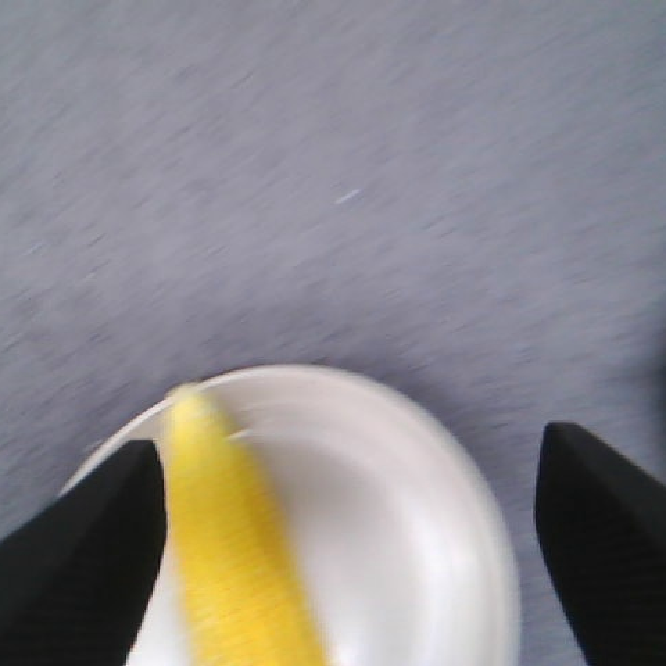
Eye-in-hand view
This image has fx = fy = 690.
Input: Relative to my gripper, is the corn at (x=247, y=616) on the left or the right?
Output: Left
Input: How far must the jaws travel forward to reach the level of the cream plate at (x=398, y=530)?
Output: 147 millimetres
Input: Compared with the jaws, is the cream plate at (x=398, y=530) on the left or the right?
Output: Right
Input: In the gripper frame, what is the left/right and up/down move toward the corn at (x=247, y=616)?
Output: Left: 38 millimetres, then down: 141 millimetres
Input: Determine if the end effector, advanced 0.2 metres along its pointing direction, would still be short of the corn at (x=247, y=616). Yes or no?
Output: No
